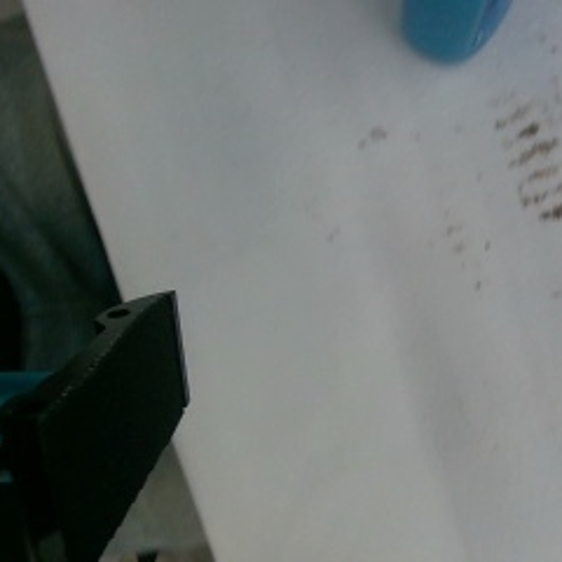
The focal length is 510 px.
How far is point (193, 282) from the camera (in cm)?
27.8
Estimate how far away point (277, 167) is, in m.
0.27
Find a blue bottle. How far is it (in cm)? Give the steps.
Pixel: (450, 26)
Endpoints: (403, 31), (492, 31)
Span in the image = 492 - 403 = 89 px
Real span ~ 4.3 cm
Depth = focal length * real span / span in the image = 510 * 4.3 / 89 = 24.6 cm
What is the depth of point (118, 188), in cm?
27.9
